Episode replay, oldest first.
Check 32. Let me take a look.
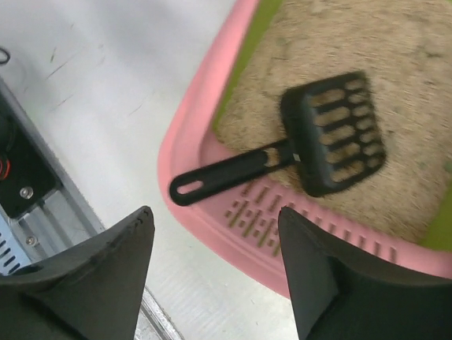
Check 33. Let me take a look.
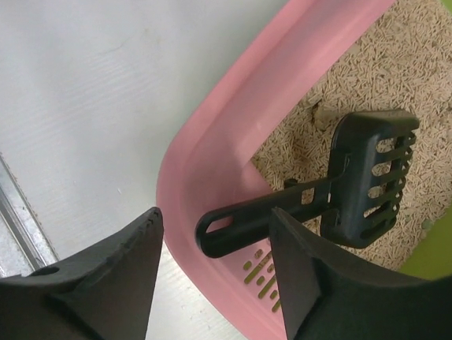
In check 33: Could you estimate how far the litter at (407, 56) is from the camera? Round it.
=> Depth: 11 inches.
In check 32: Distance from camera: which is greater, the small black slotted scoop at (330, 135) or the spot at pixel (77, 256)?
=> That would be the small black slotted scoop at (330, 135).
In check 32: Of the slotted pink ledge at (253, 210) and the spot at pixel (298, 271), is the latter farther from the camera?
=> No
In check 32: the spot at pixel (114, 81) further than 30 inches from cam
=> No
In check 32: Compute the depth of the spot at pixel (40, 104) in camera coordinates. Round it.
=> Its depth is about 14 inches.
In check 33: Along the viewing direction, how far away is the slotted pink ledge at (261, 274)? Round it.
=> The depth is 7 inches.
